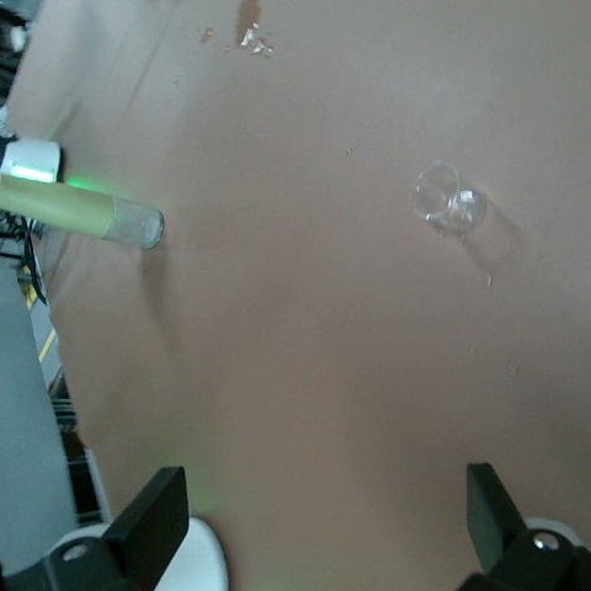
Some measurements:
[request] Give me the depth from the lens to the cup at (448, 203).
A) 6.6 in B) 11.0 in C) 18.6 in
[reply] C
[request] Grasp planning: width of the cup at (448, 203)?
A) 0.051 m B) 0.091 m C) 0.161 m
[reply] A
